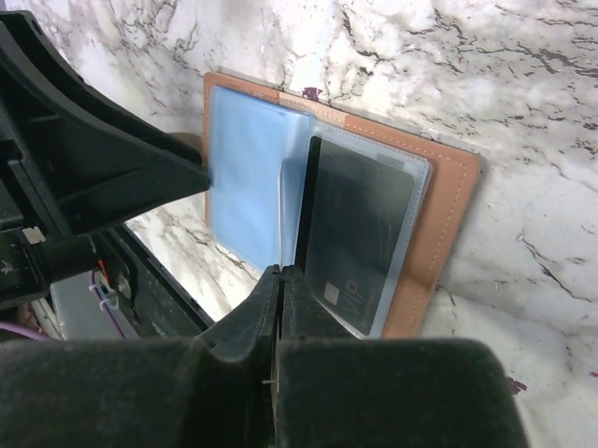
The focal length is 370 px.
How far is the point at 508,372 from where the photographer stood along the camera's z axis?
14.6 cm

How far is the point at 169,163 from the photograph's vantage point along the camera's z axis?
0.21 meters

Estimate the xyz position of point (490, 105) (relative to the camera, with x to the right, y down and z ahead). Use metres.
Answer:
(0.064, -0.041, 0.123)

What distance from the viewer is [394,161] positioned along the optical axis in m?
0.14

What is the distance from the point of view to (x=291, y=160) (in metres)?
0.18

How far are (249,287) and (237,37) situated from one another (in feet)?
0.52

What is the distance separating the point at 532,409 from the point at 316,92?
0.16 meters

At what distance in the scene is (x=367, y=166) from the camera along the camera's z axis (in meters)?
0.15

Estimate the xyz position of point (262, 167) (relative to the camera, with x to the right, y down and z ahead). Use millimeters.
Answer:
(-21, -31, 195)

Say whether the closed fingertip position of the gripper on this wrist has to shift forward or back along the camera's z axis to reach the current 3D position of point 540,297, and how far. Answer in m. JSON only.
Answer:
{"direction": "back", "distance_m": 0.019}

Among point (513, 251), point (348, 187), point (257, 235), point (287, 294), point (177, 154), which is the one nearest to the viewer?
point (287, 294)

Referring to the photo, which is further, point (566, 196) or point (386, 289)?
point (386, 289)

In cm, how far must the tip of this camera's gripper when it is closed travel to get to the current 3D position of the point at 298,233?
4.6

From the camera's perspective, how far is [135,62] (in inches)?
10.85

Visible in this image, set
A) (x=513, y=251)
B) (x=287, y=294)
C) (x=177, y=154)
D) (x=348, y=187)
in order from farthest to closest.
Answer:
1. (x=177, y=154)
2. (x=348, y=187)
3. (x=513, y=251)
4. (x=287, y=294)

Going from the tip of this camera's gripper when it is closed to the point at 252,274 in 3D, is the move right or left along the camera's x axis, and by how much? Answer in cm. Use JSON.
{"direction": "left", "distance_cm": 2.8}

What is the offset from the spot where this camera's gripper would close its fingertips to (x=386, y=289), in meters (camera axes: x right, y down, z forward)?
(0.044, 0.009, 0.015)

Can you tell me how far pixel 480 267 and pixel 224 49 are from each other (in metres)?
0.17

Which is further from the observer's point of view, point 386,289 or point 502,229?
point 386,289

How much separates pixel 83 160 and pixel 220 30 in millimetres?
102

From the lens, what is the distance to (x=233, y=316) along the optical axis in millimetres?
93

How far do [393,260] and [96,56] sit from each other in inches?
12.59

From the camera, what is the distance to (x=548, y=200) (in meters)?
0.12

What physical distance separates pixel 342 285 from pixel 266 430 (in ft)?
0.37

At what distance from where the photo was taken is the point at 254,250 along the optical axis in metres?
0.22

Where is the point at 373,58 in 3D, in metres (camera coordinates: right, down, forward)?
(0.029, -0.068, 0.147)
